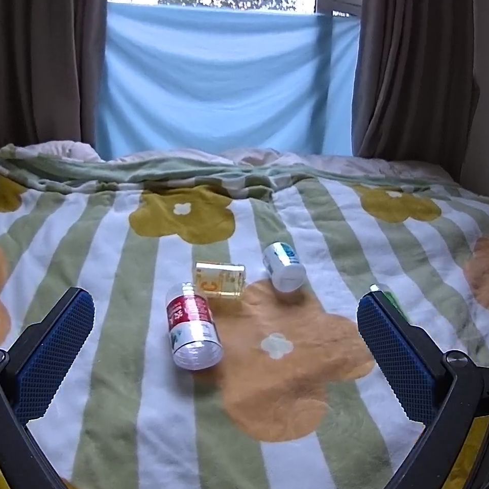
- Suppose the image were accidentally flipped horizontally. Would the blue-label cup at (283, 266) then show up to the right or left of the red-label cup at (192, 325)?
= left
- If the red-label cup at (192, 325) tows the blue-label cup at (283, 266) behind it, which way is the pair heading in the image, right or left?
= left
